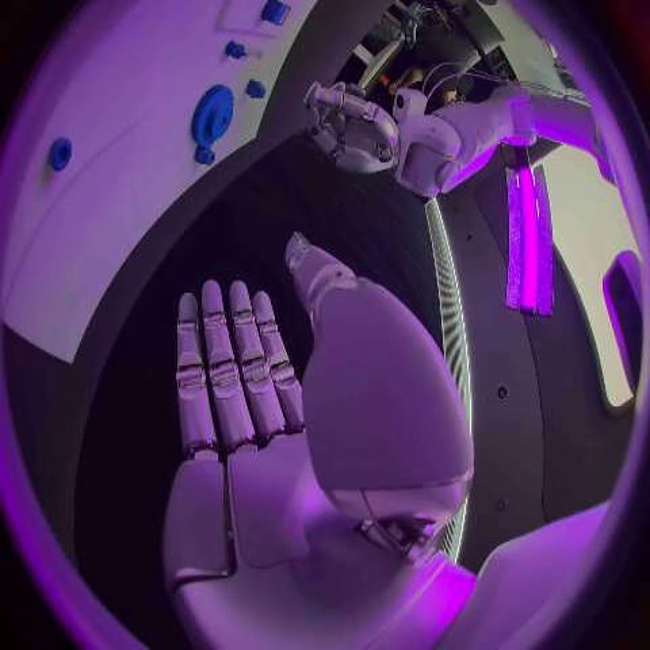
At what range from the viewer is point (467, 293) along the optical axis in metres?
1.398

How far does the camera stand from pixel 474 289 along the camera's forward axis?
1.349 m

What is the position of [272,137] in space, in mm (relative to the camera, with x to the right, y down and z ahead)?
(-118, -375, 356)

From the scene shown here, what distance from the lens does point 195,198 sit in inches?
8.98

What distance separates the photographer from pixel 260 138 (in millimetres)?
305

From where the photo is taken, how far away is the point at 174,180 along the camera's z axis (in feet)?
0.478

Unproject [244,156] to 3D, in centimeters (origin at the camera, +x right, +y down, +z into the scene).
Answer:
(-15.5, -27.8, 29.6)

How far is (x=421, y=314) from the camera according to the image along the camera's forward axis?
1289mm

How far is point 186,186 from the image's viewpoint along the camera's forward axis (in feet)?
0.574

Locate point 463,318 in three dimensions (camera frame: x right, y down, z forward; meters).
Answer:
(1.298, -0.043, 1.350)

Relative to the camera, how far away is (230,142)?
20.9 cm

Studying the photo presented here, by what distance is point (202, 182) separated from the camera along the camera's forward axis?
0.221 m
